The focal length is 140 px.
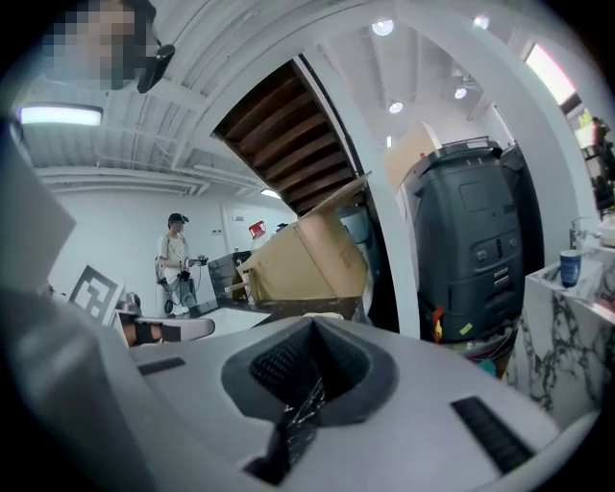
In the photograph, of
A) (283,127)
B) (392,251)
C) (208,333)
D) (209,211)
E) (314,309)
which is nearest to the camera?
(208,333)

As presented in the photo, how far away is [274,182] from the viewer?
2217 mm

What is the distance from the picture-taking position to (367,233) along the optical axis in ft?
4.67

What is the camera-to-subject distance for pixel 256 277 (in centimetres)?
67.9

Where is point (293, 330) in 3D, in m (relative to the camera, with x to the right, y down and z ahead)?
(-0.012, 0.055, 0.084)

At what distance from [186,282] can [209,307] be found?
990 millimetres

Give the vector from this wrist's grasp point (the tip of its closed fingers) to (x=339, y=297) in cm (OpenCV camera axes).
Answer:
(10.6, 13.6, 38.6)

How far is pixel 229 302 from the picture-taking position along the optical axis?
0.75 meters

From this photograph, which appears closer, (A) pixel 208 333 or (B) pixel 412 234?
(A) pixel 208 333

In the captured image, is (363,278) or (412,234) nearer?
(363,278)

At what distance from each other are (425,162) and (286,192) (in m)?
2.16

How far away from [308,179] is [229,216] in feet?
6.51

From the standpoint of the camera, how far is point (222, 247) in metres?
2.64

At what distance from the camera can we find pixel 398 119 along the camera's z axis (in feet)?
8.16

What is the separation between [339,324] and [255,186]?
3.38 m

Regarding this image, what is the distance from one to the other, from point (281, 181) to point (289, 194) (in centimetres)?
28.9

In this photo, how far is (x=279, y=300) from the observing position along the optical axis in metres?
0.63

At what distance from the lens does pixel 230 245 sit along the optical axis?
110.27 inches

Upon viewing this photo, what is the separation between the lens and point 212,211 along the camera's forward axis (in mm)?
2598

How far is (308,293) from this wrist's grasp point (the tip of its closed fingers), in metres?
0.46

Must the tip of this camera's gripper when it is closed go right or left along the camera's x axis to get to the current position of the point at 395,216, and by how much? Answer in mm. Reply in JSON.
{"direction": "right", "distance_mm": 361}

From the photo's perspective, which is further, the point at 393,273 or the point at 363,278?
the point at 363,278

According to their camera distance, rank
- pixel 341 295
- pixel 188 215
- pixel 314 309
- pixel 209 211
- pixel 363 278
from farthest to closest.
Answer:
pixel 209 211
pixel 188 215
pixel 363 278
pixel 341 295
pixel 314 309

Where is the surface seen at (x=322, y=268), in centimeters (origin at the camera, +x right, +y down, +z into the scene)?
(3.7, 8.3, 48.7)

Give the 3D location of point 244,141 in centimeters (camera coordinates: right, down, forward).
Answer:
(-90.1, -137.7, 160.8)

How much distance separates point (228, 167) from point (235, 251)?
1.68 m

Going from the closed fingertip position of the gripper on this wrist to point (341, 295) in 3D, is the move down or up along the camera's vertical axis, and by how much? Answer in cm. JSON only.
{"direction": "down", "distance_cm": 13.0}
